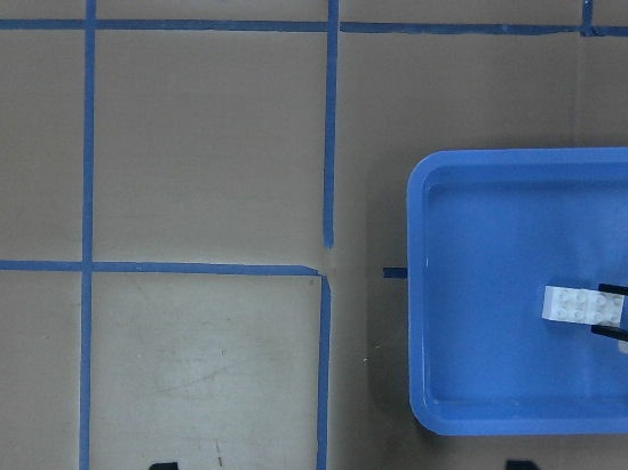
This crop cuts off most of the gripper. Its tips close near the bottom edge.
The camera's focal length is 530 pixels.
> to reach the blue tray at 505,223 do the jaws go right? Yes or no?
yes
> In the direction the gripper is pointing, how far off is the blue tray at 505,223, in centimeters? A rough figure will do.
38
